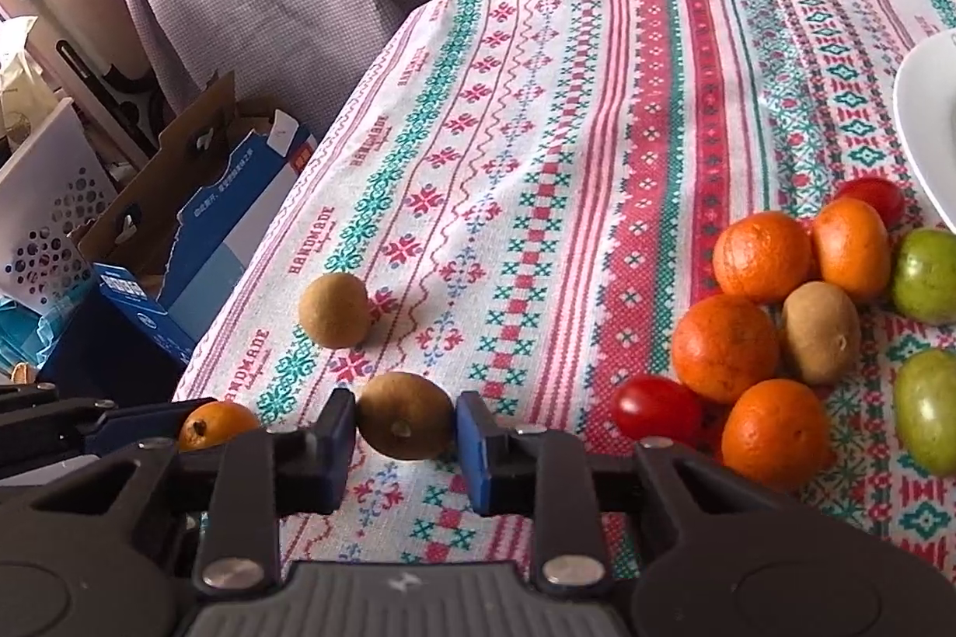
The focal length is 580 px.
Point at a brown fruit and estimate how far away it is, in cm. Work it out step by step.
Location: (405, 415)
Endpoints: (404, 372), (406, 461)
Size in the image = √((406 - 404)² + (461 - 372)²) = 89 px
Real size ≈ 2.3 cm
Distance = focal length · real size / size in the image = 580 · 2.3 / 89 = 15.0 cm
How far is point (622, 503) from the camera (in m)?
0.086
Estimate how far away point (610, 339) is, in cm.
17.4
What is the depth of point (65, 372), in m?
0.572
